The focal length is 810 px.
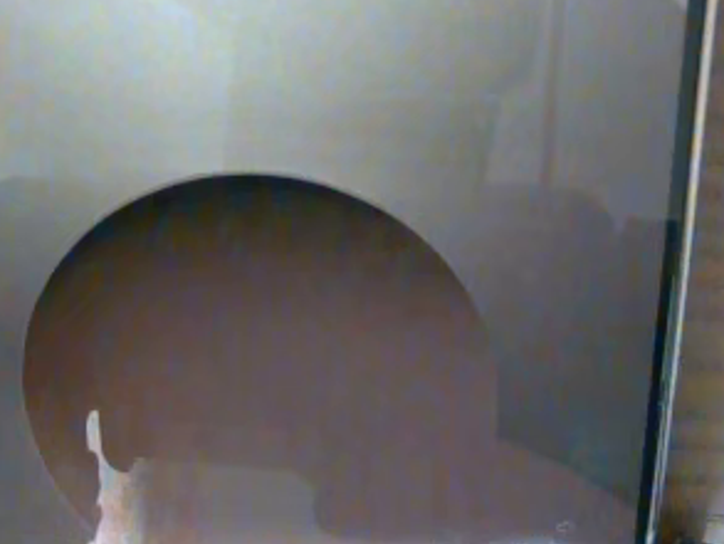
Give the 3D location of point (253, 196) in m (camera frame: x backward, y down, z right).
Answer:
(-0.071, -0.007, -0.010)

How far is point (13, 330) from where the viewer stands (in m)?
0.07

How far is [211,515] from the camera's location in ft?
0.27

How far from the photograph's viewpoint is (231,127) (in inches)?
2.70

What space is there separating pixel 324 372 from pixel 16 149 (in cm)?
3.5

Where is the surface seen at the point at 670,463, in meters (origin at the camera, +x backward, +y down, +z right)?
(-0.092, 0.021, 0.034)

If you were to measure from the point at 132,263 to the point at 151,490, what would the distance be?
0.03m

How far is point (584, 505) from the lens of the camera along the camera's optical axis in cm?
8.3

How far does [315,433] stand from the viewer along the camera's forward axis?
7.9 cm

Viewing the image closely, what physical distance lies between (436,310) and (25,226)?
1.51 inches

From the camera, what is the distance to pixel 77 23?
65 mm

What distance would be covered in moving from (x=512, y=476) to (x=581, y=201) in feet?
0.09

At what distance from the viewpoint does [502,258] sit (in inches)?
2.90

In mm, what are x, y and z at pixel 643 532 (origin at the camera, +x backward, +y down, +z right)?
(-85, 27, 29)

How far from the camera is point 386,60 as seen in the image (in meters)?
0.07

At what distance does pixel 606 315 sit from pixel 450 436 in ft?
0.06

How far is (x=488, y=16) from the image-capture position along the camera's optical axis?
0.218 feet

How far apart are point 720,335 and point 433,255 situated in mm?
35
